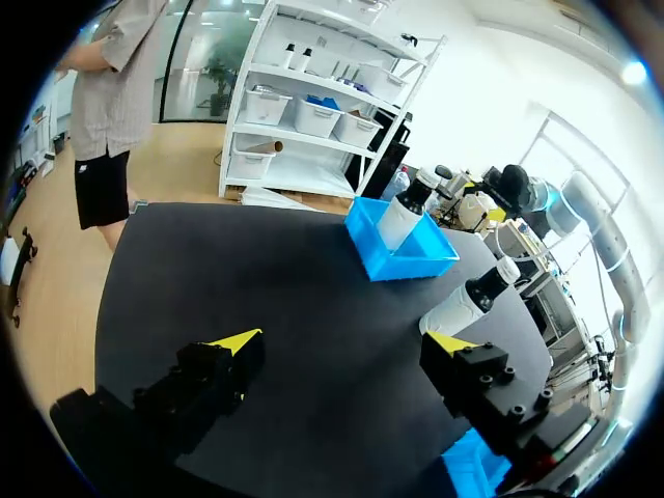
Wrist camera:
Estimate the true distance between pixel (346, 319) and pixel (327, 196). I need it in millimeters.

1697

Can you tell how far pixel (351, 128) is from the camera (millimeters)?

1338

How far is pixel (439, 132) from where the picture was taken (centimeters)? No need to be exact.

199

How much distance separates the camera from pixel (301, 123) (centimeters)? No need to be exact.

124

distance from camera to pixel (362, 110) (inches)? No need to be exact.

63

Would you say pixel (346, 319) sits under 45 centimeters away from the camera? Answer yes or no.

yes

